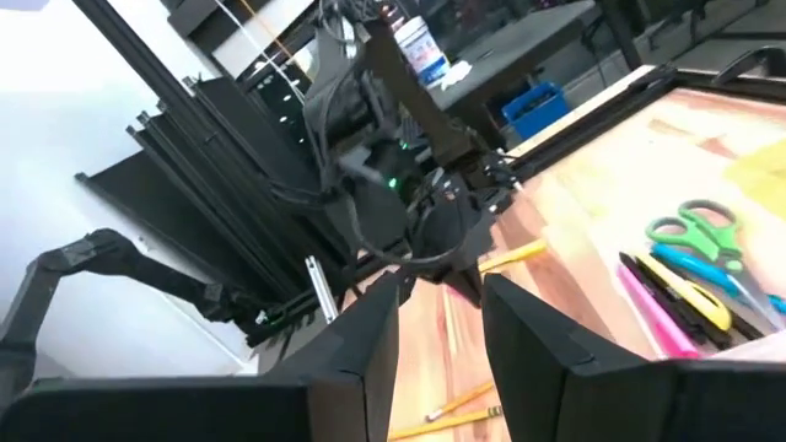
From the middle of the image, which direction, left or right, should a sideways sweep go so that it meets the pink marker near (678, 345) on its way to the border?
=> Right.
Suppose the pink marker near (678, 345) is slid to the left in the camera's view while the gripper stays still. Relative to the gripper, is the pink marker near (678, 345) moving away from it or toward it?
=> Toward it.
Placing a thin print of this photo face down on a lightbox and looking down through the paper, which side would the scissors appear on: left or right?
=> Left.
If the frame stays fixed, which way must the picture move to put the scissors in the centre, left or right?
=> Left.
